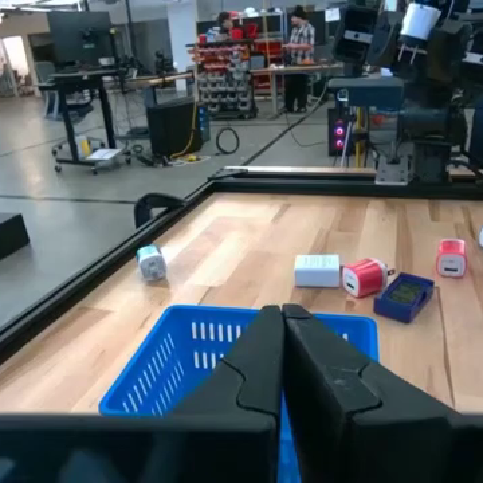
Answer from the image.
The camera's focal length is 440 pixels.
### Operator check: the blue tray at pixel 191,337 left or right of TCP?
Left.

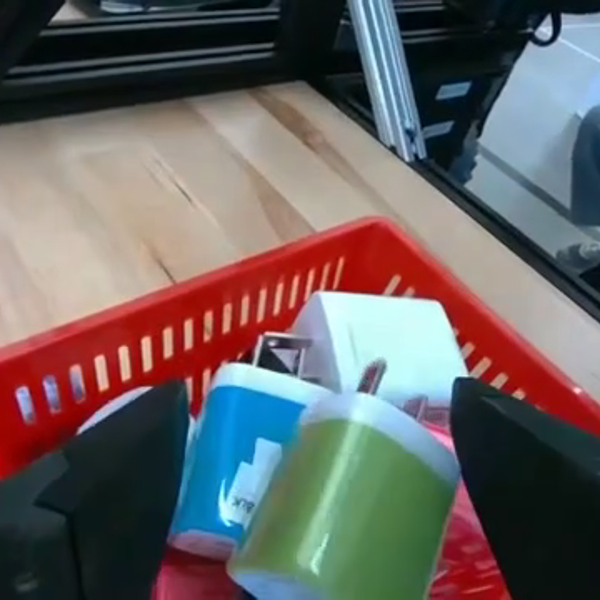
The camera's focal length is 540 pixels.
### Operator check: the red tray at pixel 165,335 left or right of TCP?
Left.

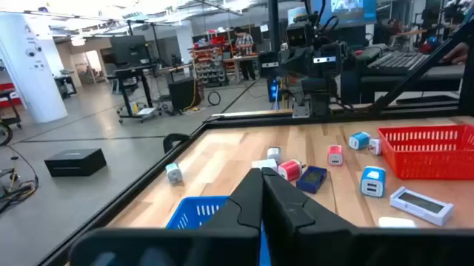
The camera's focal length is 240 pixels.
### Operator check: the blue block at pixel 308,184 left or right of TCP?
Right.

